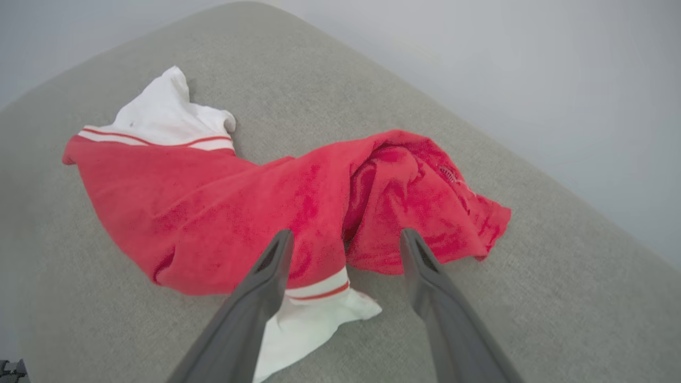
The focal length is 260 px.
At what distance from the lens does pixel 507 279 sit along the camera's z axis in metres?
0.23

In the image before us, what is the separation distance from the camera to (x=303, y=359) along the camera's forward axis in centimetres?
19.1

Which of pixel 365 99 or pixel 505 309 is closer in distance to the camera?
pixel 505 309

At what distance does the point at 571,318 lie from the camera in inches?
8.40

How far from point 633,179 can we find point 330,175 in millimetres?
427

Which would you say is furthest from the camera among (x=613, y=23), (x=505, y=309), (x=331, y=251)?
(x=613, y=23)

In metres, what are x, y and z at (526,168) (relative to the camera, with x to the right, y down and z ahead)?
(0.215, -0.025, 0.299)

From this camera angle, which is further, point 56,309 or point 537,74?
point 537,74

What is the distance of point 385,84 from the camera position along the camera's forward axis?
0.36 metres

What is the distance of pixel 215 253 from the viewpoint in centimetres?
17.9

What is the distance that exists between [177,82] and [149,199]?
19.0cm

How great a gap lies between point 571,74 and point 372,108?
0.25m

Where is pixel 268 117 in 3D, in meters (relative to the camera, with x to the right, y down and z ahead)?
(-0.084, -0.087, 0.314)

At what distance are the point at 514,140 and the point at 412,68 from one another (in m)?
0.21

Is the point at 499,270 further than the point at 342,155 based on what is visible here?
Yes

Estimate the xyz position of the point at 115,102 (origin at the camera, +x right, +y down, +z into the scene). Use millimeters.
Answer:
(-286, -113, 328)

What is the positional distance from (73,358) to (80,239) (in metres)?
0.10

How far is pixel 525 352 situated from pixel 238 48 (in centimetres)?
49.4

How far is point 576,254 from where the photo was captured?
0.807 ft

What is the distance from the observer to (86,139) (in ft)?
0.83

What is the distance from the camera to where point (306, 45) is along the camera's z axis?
0.41 metres

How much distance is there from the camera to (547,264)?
23.7 centimetres

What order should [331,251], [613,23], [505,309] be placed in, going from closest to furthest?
[331,251] → [505,309] → [613,23]
